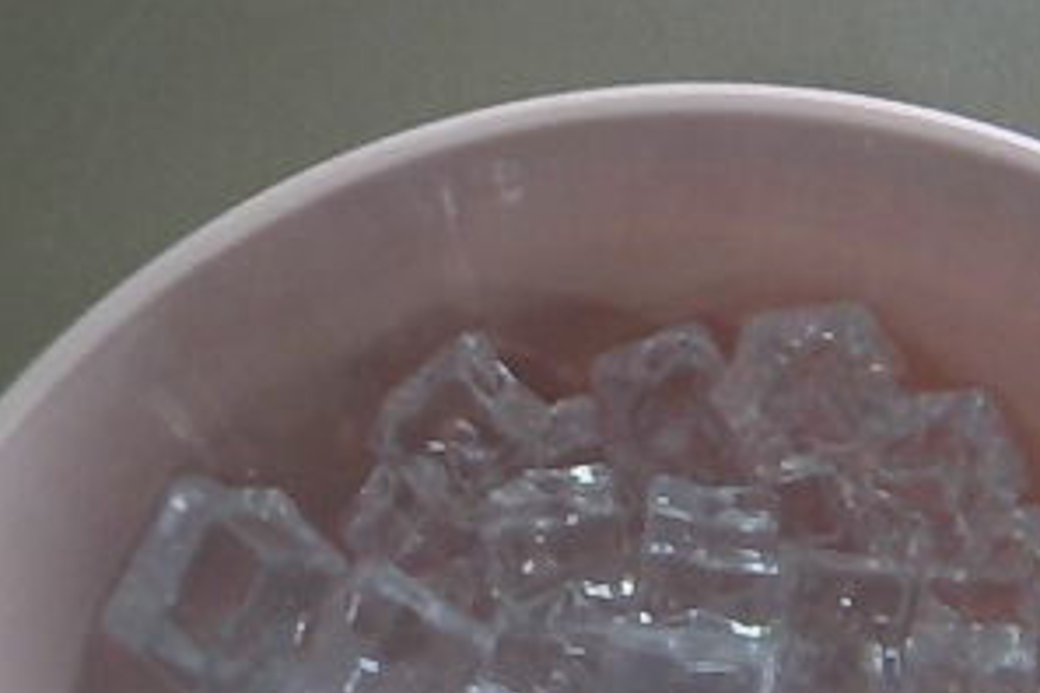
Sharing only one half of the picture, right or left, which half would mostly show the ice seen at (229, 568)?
left
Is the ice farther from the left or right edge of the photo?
right
